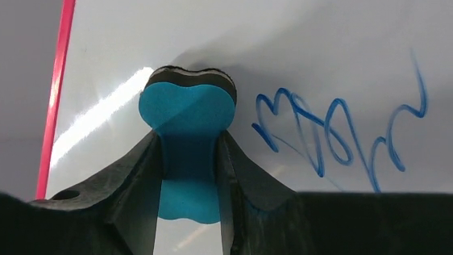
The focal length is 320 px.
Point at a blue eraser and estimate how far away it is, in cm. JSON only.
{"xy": [189, 106], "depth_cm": 12.6}
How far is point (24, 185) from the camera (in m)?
0.616
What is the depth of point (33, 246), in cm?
4.1
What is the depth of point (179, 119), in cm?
12.8
